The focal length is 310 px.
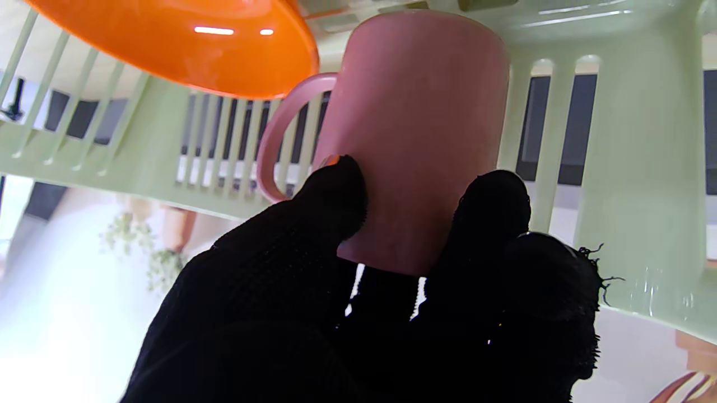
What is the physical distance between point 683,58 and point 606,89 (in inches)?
1.10

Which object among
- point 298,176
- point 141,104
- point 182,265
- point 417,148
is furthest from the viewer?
point 182,265

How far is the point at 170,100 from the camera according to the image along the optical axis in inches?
12.13

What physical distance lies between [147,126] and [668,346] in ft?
1.692

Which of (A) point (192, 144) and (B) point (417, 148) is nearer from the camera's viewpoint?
(B) point (417, 148)

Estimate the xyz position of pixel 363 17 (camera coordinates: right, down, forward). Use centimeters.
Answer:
(0.9, -12.0, 19.1)

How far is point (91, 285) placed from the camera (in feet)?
2.073

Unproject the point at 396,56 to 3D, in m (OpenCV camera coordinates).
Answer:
(0.018, -0.055, 0.112)

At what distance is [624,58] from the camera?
144 millimetres

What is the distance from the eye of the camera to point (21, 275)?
709 millimetres

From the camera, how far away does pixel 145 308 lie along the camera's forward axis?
59.5 cm

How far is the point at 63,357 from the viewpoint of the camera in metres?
0.631

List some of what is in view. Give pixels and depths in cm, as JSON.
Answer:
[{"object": "orange bowl", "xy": [185, 44], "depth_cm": 20.5}, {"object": "pink mug", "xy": [414, 129], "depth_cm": 10.8}, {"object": "pale green dish basket", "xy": [639, 167], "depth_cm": 13.4}]

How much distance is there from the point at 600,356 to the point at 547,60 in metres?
0.265

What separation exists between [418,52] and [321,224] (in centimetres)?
7.4

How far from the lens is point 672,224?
12.2 centimetres

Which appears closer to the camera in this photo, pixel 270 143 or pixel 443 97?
pixel 443 97

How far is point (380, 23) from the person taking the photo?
0.382ft
